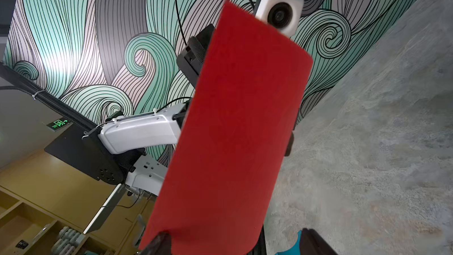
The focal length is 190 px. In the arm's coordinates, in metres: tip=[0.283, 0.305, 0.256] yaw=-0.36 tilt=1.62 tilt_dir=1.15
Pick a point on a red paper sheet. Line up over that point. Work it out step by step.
Red paper sheet: pixel (273, 68)
Spot straight below the gripper: (233, 240)
Offset right in the picture ≈ 0.070 m
Offset up in the picture ≈ 0.024 m
Picture right, in the arm's axes = (cos(yaw), sin(yaw)) = (cos(-0.36), sin(-0.36)) = (0.936, -0.352)
Picture up, in the arm's axes = (-sin(yaw), cos(yaw)) = (0.352, 0.936)
Move = offset right × picture right + offset up × picture up = 0.070 × (0.936, -0.352) + 0.024 × (0.352, 0.936) = (0.074, -0.002) m
Goal = tip + move = (0.283, 0.305) + (0.074, -0.002) = (0.357, 0.303) m
Length of the move = √(0.074² + (-0.002)²) = 0.074 m
Lined up before the move (within 0.02 m)? 0.074 ≥ 0.02, so no
